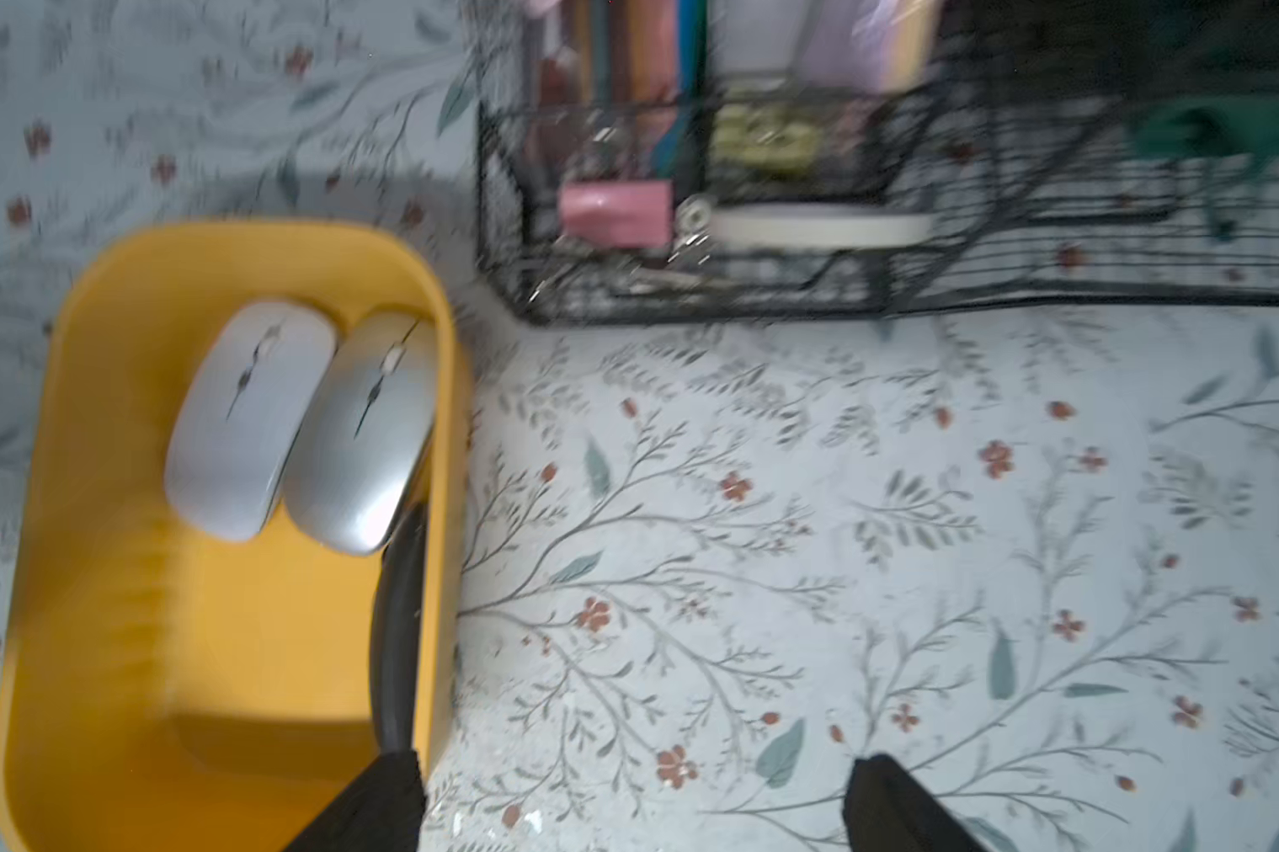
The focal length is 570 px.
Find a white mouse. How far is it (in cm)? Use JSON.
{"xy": [251, 391], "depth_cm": 26.4}
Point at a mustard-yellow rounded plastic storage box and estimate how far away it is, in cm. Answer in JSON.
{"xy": [183, 714], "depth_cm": 27.1}
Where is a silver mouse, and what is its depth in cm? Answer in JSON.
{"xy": [369, 419], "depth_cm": 26.2}
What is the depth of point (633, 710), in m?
0.27
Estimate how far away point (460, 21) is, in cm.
32.3
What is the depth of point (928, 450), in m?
0.28
